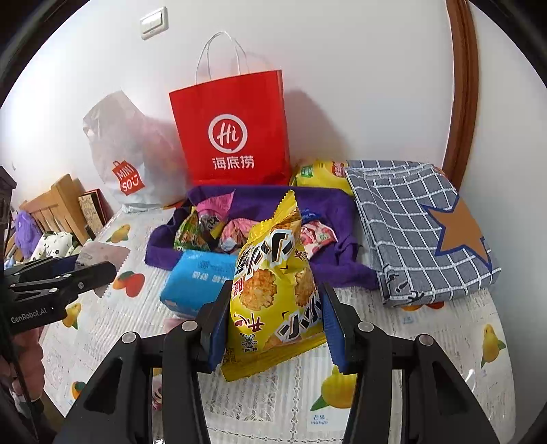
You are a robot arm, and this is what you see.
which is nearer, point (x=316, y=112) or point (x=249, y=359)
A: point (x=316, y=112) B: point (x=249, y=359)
B
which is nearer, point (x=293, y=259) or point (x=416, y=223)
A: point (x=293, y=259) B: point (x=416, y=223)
A
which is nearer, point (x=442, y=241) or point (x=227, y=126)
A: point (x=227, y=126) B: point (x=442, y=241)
B
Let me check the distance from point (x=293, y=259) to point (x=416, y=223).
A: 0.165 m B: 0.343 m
B
